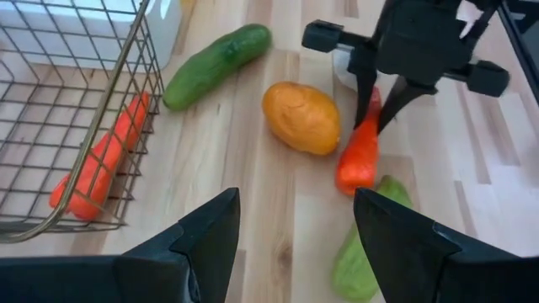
Q1. Consider two statements: the green cucumber located at (244, 45) is to the right of the carrot located at (358, 161), and the green cucumber located at (244, 45) is to the left of the carrot located at (358, 161). Which statement fails, the second claim or the first claim?
A1. the first claim

Q2. Which direction in the picture, right or left, would the carrot located at (358, 161) travel if it were pushed directly away from the gripper?
A2. right

Q3. Reading the photo row by row from the top, which of the carrot located at (358, 161) or the green cucumber located at (244, 45) would you reach first?
A3. the green cucumber

